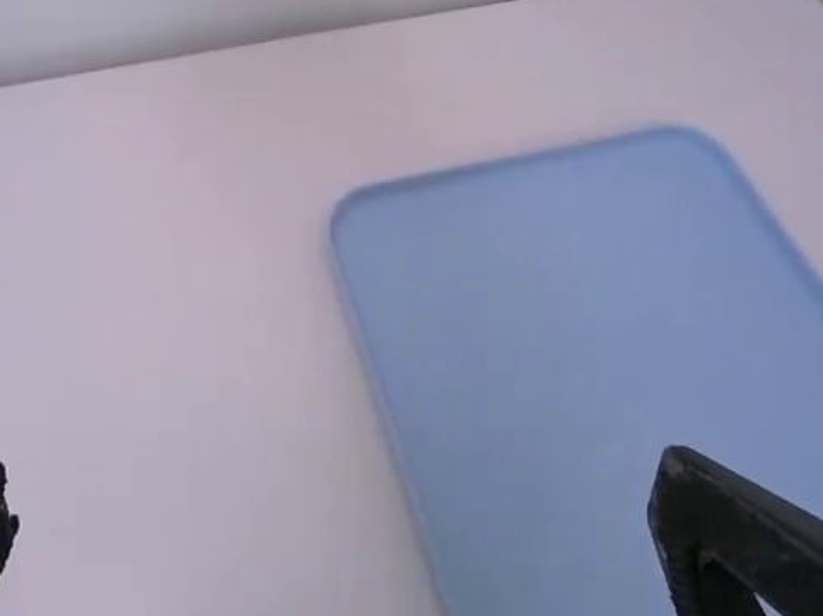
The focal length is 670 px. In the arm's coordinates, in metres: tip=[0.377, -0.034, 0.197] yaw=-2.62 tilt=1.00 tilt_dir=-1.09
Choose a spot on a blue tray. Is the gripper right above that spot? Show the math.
Blue tray: pixel (581, 340)
Going straight down, the gripper lands at: (298, 595)
Error right in the picture ≈ 0.153 m
Error up in the picture ≈ 0.126 m
Picture right, in the arm's axes = (cos(yaw), sin(yaw)) = (cos(-2.62), sin(-2.62)) = (-0.867, -0.498)
Picture up, in the arm's axes = (-sin(yaw), cos(yaw)) = (0.498, -0.867)
Move = error right · picture right + error up · picture up = 0.153 · (-0.867, -0.498) + 0.126 · (0.498, -0.867) = (-0.070, -0.185) m
Target = tip + move = (0.377, -0.034) + (-0.070, -0.185) = (0.307, -0.219) m
Distance to move = √((-0.070)² + (-0.185)²) = 0.198 m
Lined up (within 0.02 m)? 0.198 ≥ 0.02, so no
